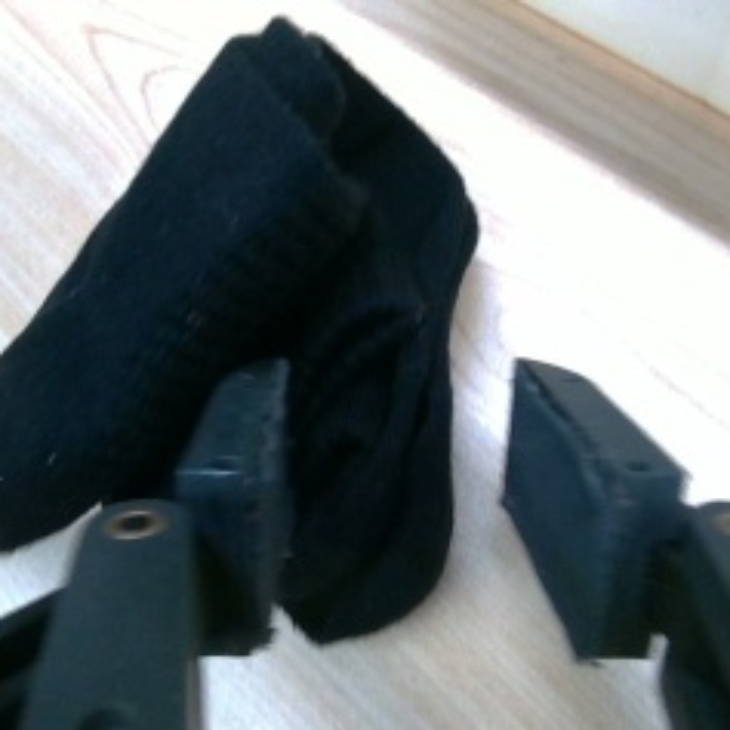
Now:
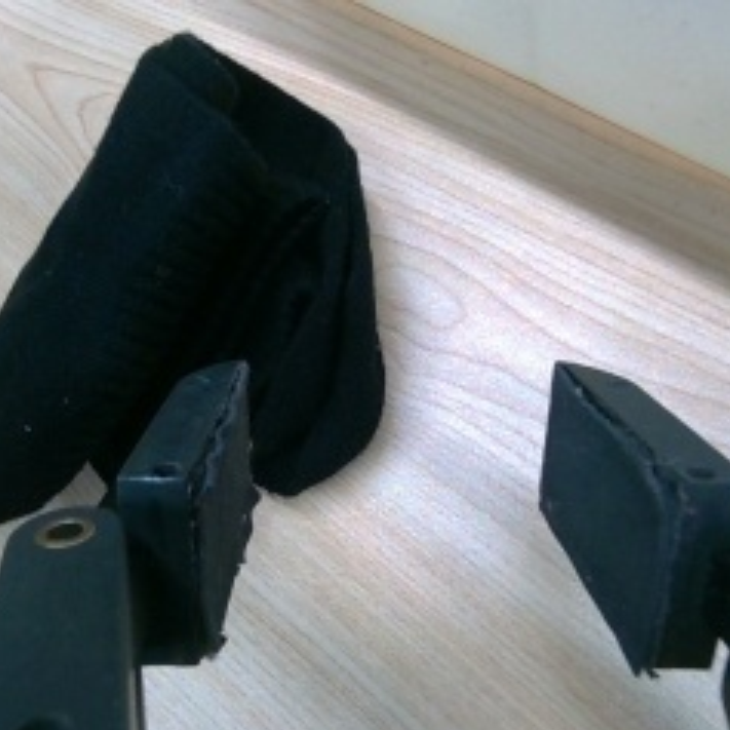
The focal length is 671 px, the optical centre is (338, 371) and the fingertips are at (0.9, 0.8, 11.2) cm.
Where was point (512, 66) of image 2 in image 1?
[676, 74]
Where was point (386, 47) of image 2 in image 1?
[514, 38]
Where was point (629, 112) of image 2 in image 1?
out of view
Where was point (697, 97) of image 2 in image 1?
out of view
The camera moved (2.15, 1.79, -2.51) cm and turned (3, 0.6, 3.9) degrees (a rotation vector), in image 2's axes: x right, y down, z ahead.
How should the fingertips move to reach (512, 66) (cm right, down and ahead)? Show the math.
Match in image 1: (676, 74)
Lens distortion: small
Without the rotation = (676, 74) rotated by (-3, -0.6, -3.9) degrees = (641, 95)
Parallax in x = 641 - 512 = 129 px
Pixels from centre = 641 - 338 = 303 px
Depth = (focal length * move right - pixels from centre * move ahead) / parallax = (671 * 2.15 - 303 * (-2.51)) / 129 = (1442.65 - (-760.53)) / 129 = 2203.18 / 129 = 17.1 cm
Right of the camera = (x - centre x) * depth / focal length = (512 - 338) * 17.1 / 671 = 4.4 cm
Down from the camera = (y - centre y) * depth / focal length = (66 - 371) * 17.1 / 671 = -7.8 cm
From the fingertips = (right, down, depth) - fingertips = (4.4, -7.8, 17.1) - (0.9, 0.8, 11.2) = (3.5, -8.6, 5.9) cm
Between the fingers? no
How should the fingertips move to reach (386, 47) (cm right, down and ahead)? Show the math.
Match in image 1: (514, 38)
Lens distortion: small
Without the rotation = (514, 38) rotated by (-3, -0.6, -3.9) degrees = (481, 71)
Parallax in x = 481 - 386 = 95 px
Pixels from centre = 481 - 338 = 143 px
Depth = (focal length * move right - pixels from centre * move ahead) / parallax = (671 * 2.15 - 143 * (-2.51)) / 95 = (1442.65 - (-358.93)) / 95 = 1801.58 / 95 = 19.0 cm
Right of the camera = (x - centre x) * depth / focal length = (386 - 338) * 19.0 / 671 = 1.4 cm
Down from the camera = (y - centre y) * depth / focal length = (47 - 371) * 19.0 / 671 = -9.2 cm
From the fingertips = (right, down, depth) - fingertips = (1.4, -9.2, 19.0) - (0.9, 0.8, 11.2) = (0.5, -10.0, 7.8) cm
Between the fingers? no
